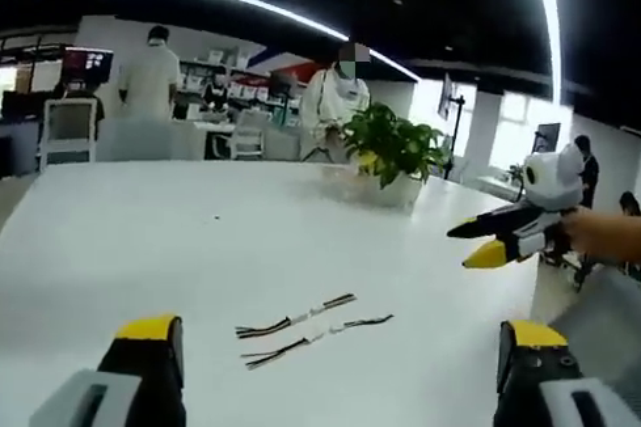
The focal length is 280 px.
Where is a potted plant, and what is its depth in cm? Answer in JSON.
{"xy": [396, 151], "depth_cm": 85.4}
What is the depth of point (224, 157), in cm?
308.4
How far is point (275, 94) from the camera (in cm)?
468.2
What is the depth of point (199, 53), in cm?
472.4
